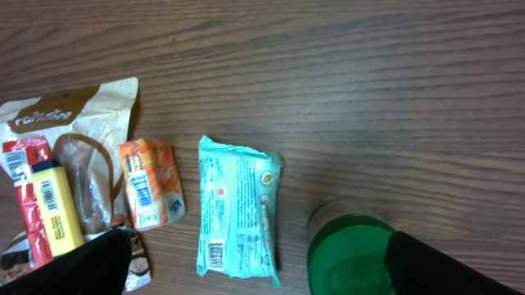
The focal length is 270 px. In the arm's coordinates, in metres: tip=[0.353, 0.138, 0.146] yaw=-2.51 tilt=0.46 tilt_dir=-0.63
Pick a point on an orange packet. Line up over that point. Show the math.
Orange packet: pixel (156, 199)
Spot straight below the gripper: (286, 186)
Gap right in the image ≈ -0.103 m
Gap up in the image ≈ -0.007 m
Image right, in the arm's axes = (cos(yaw), sin(yaw)) = (cos(-2.51), sin(-2.51)) = (-0.807, -0.590)
Image up, in the arm's axes = (-sin(yaw), cos(yaw)) = (0.590, -0.807)
Move = gap right × image right + gap up × image up = -0.103 × (-0.807, -0.590) + (-0.007) × (0.590, -0.807) = (0.079, 0.066) m
Target = tip + move = (0.353, 0.138) + (0.079, 0.066) = (0.432, 0.204) m
Length of the move = √(0.079² + 0.066²) = 0.103 m
Already lined up (within 0.02 m)? 0.103 ≥ 0.02, so no
